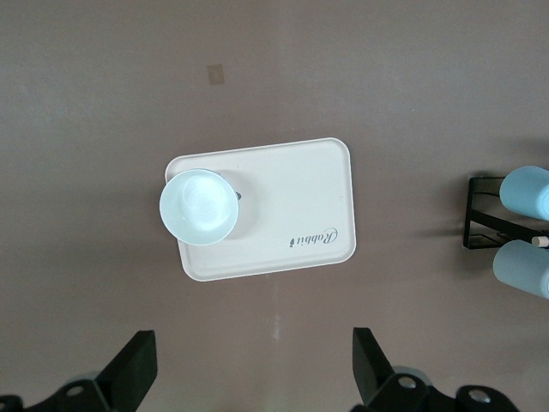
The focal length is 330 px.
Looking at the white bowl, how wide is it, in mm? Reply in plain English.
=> The breadth of the white bowl is about 120 mm.
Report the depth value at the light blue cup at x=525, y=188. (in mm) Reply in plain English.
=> The distance from the camera to the light blue cup at x=525, y=188 is 473 mm.
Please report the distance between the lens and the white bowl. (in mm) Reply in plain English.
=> The white bowl lies at roughly 547 mm from the camera.
